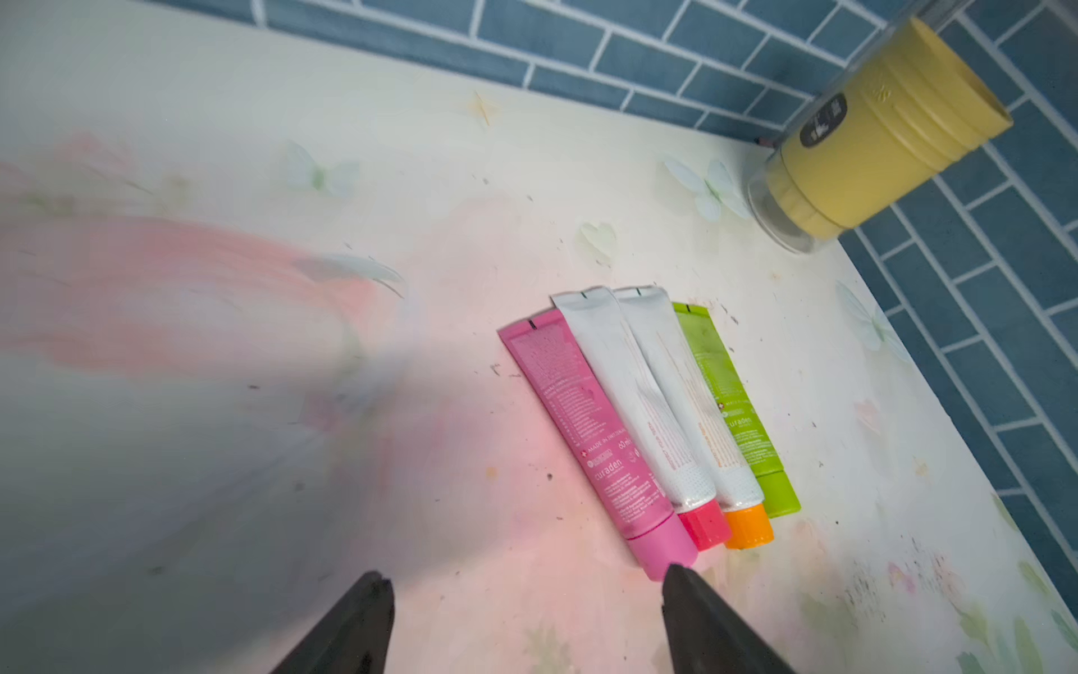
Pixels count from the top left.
1. Can you confirm whether the ribbed yellow cup is wider than 3.1 inches?
Options: Yes | No
Yes
2. Considering only the image's vertical axis, to reach the white red-capped tube at (x=630, y=396), which way does the ribbed yellow cup need to move?
Options: up | down
down
3. vertically in the picture, does the ribbed yellow cup go down or up to reach the white orange-capped tube at (x=685, y=402)?
Options: up | down
down
4. If the robot picked up the ribbed yellow cup, which horizontal direction would it need to carry it to reach the white orange-capped tube at (x=685, y=402)?
Options: right | left
left
5. Is the ribbed yellow cup on the right-hand or left-hand side of the white red-capped tube at (x=630, y=396) in this picture?
Options: left | right
right
6. Seen in the photo, is the ribbed yellow cup positioned left or right of the pink tube at (x=583, y=420)?
Options: left | right
right
7. depth check: moving the white red-capped tube at (x=630, y=396) to the ribbed yellow cup, does it go closer to the camera or farther from it?
Options: farther | closer
farther
8. To reach the ribbed yellow cup, which vertical direction in the picture must the green tube at (x=729, y=402) travel?
Options: down | up
up
